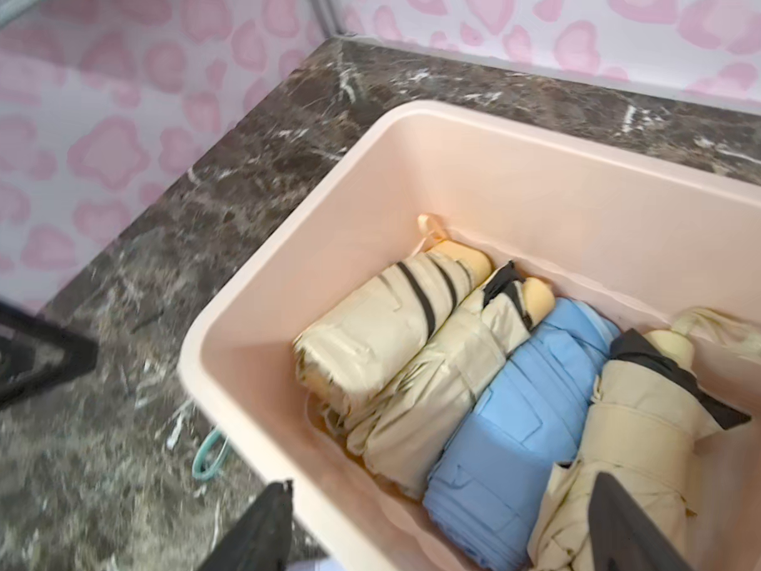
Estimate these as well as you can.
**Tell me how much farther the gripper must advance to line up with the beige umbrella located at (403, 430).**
~123 mm

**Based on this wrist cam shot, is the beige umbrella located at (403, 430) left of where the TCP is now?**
yes

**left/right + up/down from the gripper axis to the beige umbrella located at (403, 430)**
left 14 mm; down 106 mm

